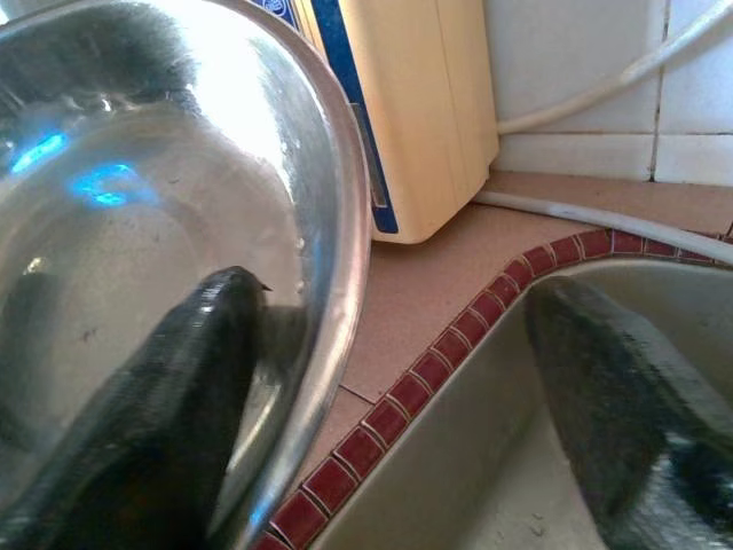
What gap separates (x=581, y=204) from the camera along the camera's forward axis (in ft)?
1.111

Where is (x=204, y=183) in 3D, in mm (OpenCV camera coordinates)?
(-47, -25, 135)

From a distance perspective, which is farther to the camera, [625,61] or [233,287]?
[625,61]

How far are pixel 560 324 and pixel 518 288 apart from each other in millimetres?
219

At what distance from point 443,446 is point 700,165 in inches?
10.24

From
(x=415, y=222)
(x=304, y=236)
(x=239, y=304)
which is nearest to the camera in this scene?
(x=239, y=304)

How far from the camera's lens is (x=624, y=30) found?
0.303m

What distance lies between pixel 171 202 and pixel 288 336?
0.220 feet

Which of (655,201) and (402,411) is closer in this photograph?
(402,411)

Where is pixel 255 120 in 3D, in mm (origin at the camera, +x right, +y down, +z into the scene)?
(-30, -41, 126)

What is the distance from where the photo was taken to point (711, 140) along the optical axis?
30.3cm

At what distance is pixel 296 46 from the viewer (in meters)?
0.106

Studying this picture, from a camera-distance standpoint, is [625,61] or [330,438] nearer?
[330,438]

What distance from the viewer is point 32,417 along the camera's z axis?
12.2 cm

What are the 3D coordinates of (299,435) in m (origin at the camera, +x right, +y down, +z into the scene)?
(-0.009, 0.023, 0.063)

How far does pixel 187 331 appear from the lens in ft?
0.229

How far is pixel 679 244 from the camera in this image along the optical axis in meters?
0.273

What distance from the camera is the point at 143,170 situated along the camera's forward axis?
0.143 metres

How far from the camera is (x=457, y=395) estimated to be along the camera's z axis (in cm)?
26.1

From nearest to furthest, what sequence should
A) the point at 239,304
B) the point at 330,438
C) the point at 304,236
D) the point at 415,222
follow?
the point at 239,304 → the point at 304,236 → the point at 330,438 → the point at 415,222

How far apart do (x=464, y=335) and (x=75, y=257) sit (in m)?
0.199

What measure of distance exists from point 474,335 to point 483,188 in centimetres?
16.8

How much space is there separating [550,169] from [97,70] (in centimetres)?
34.3
